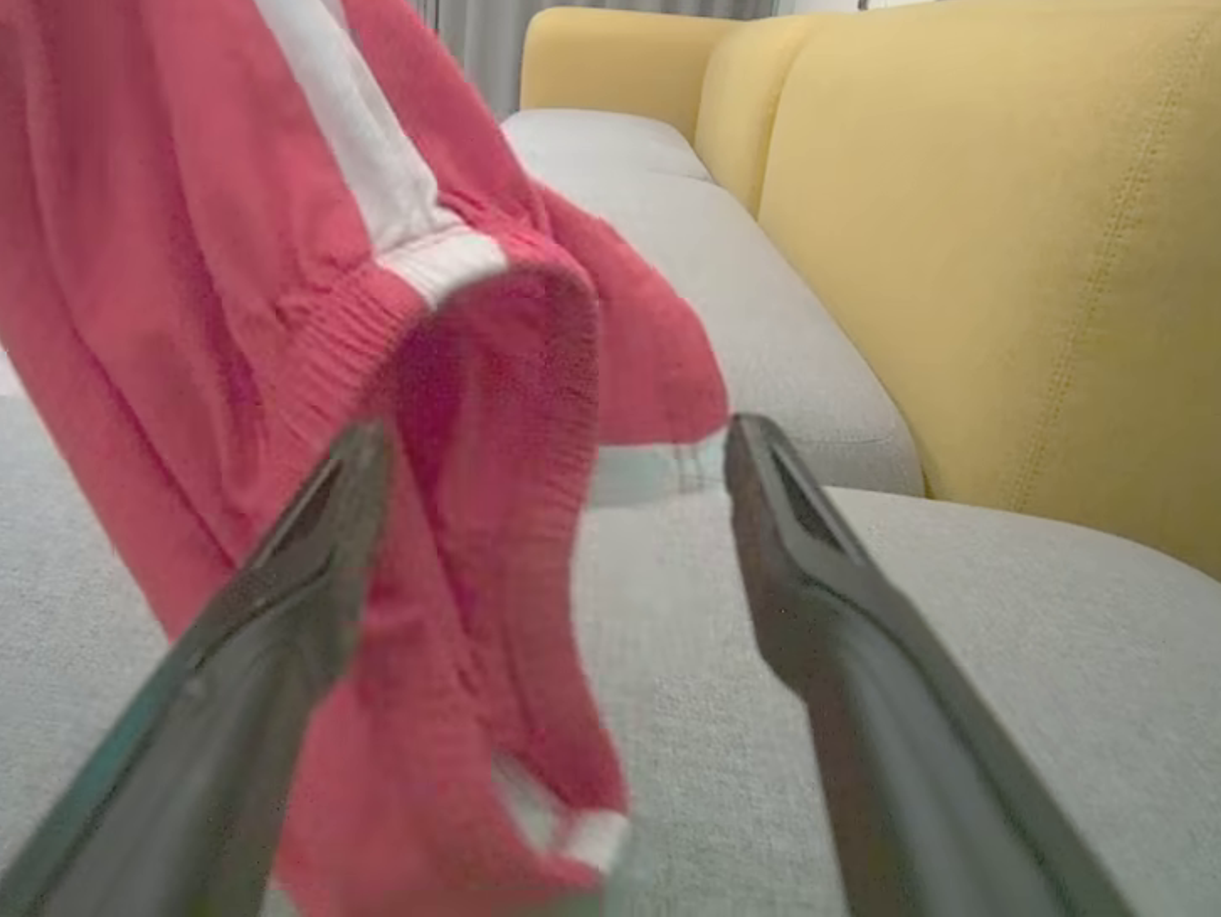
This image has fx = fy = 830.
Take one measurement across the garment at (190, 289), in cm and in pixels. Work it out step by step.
Physical size: about 10.4 cm
Edges: (23, 376), (496, 131)
Size in the image = sqrt((496 - 23)^2 + (376 - 131)^2) = 533 px
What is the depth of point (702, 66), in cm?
268.7
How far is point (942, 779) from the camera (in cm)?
6.2
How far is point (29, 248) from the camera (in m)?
0.15
